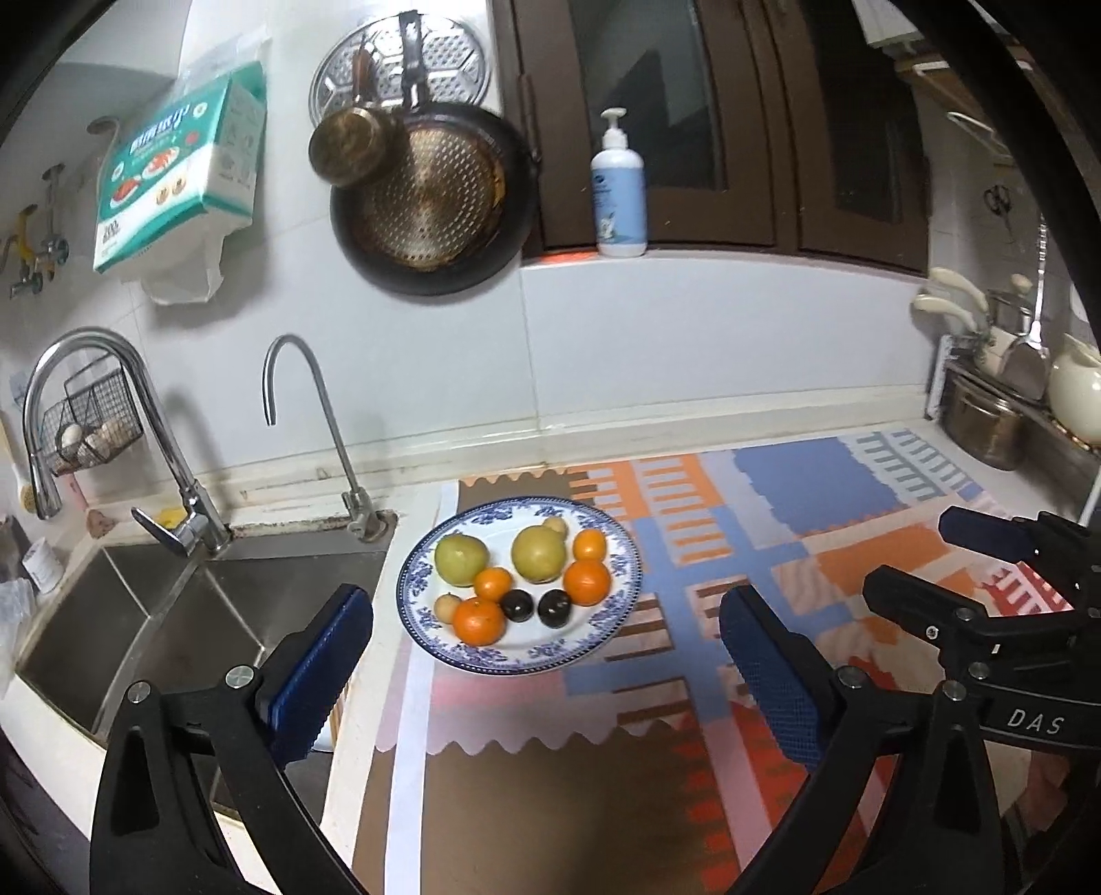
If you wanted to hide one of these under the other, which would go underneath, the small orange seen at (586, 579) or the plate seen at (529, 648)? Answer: the small orange
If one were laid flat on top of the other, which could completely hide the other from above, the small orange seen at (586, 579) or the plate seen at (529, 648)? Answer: the plate
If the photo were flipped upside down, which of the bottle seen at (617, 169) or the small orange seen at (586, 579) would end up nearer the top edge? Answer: the small orange
